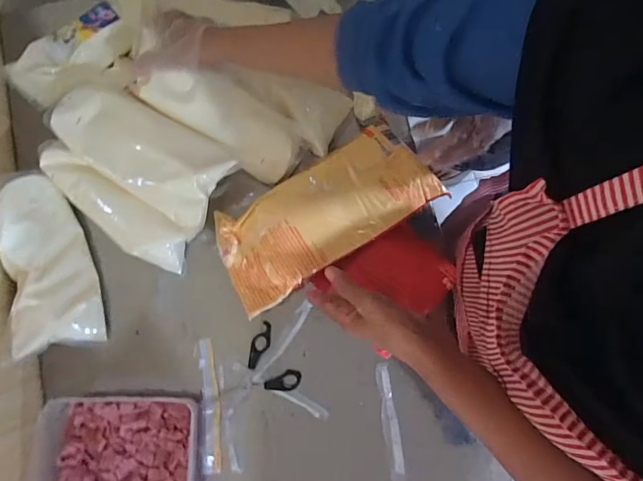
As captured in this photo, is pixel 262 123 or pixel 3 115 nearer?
pixel 262 123

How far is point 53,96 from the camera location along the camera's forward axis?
24.01 inches

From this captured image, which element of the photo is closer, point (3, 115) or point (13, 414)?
point (13, 414)

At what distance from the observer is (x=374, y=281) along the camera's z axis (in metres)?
0.574

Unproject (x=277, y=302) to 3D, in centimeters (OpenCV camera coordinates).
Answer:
(-5.8, 7.9, 54.8)

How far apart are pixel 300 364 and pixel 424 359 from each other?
0.827 feet

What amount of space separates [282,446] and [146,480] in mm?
181

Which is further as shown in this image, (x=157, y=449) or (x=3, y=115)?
(x=3, y=115)

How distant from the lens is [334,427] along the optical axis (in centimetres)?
58.9

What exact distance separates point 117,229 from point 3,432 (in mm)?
278

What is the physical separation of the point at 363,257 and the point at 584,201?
353mm

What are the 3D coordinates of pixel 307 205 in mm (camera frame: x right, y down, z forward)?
(-18, -48, 560)

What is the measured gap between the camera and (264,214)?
561 millimetres

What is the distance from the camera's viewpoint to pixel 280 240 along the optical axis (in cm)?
54.8

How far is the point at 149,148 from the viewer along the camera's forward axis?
533mm

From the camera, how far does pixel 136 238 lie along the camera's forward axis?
58.7 centimetres

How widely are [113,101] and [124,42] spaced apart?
0.423ft

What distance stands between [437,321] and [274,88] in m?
0.407

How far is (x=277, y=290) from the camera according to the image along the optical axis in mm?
557

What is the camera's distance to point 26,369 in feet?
1.872

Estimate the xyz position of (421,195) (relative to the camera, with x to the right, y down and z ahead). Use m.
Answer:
(0.134, -0.062, 0.561)
